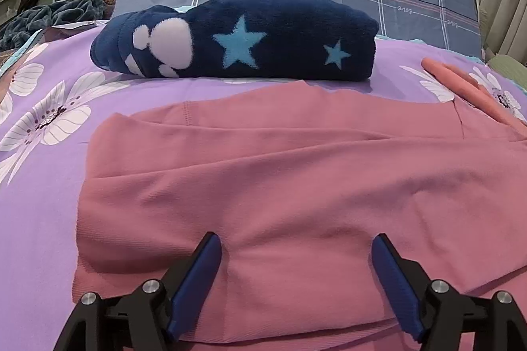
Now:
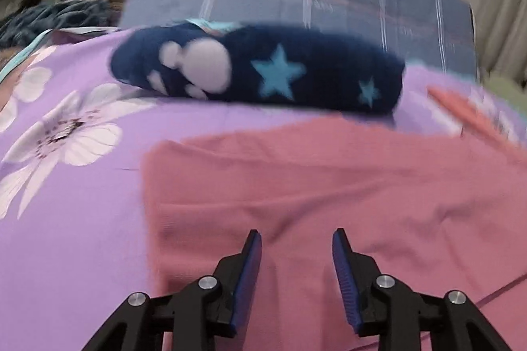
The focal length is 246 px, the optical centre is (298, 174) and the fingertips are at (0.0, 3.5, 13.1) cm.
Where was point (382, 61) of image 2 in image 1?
[351, 21]
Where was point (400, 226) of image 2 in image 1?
[362, 195]
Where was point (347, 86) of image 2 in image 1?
[314, 52]
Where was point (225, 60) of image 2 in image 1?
[189, 36]
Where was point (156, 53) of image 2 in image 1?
[131, 38]
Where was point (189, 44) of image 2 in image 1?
[158, 25]
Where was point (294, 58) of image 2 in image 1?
[256, 28]
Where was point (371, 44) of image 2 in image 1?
[343, 6]
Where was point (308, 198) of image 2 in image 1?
[247, 164]
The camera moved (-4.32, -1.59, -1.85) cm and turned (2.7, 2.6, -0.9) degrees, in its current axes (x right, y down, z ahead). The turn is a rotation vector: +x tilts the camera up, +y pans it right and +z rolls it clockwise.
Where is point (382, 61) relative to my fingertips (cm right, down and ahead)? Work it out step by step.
In image 1: (351, 21)
Lens distortion: large, but it has little effect on this depth
Without the rotation = (351, 21) rotated by (-2.7, -2.6, 0.9) degrees = (340, 39)
Shift in x = 340 - 382 = -42 px
Pixels from centre = 340 - 298 = 42 px
Depth = (focal length * move right - pixels from centre * move ahead) / shift = (246 * (-4.32) - 42 * (-1.85)) / (-42) = (-1062.72 - (-77.7)) / (-42) = -985.02 / (-42) = 23.5 cm
Right of the camera: about 9.1 cm
Down from the camera: about -12.3 cm
From the fingertips = (right, down, depth) - fingertips = (9.1, -12.3, 23.5) - (0.0, 3.5, 13.1) = (9.1, -15.8, 10.4) cm
Is that point where the fingertips would close? no
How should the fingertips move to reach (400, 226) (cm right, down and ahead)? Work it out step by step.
In image 1: (362, 195)
Lens distortion: too large to triangulate
Estimated depth: about 15.3 cm
Right of the camera: about 6.9 cm
Down from the camera: about 3.5 cm
From the fingertips = (right, down, depth) - fingertips = (6.9, 3.5, 15.3) - (0.0, 3.5, 13.1) = (6.9, 0.0, 2.2) cm
Is that point where the fingertips would close? no
